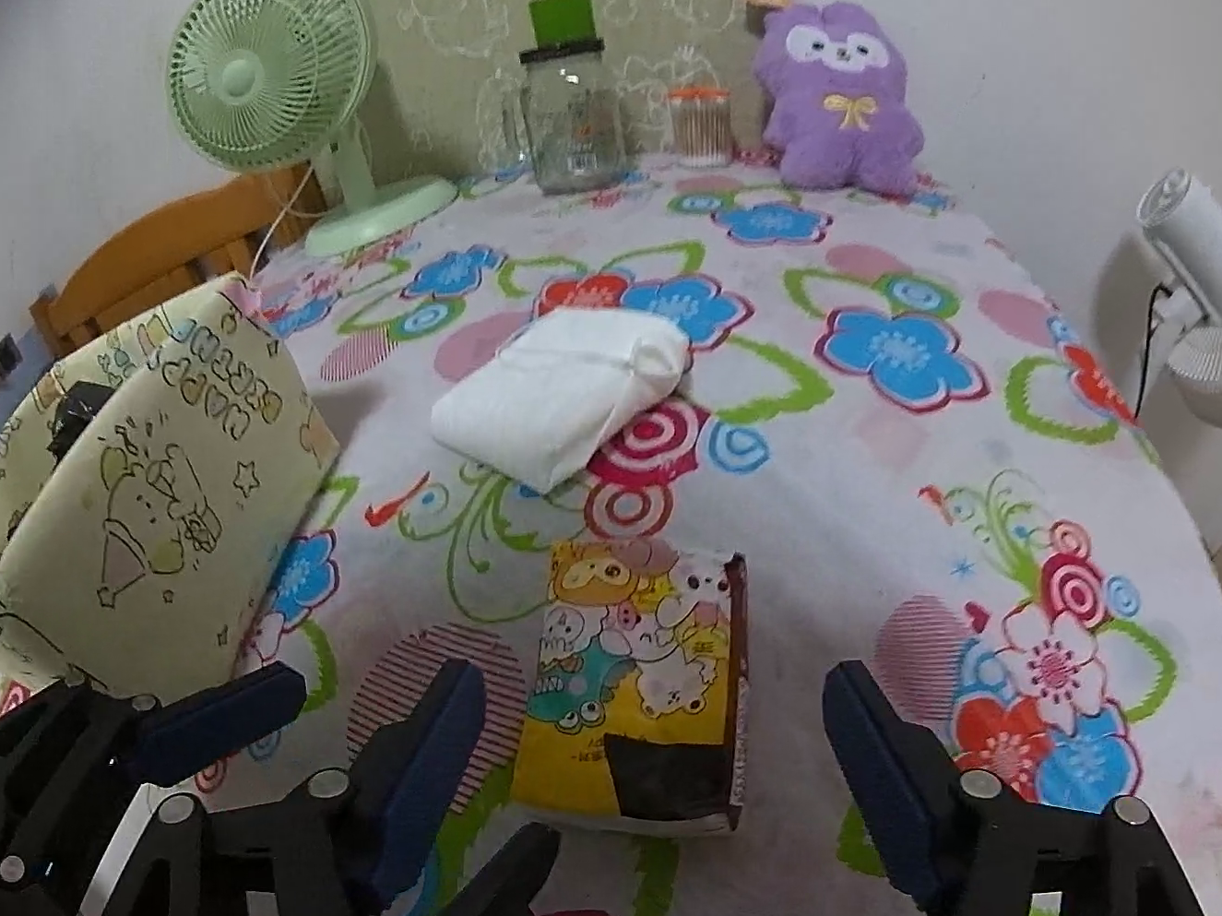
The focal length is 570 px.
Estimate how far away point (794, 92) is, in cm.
36.0
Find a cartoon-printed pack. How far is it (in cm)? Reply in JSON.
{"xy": [634, 711], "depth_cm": 11.9}
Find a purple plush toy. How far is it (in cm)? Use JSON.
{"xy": [829, 65], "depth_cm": 33.9}
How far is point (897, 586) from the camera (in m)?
0.16
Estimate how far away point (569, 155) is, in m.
0.40
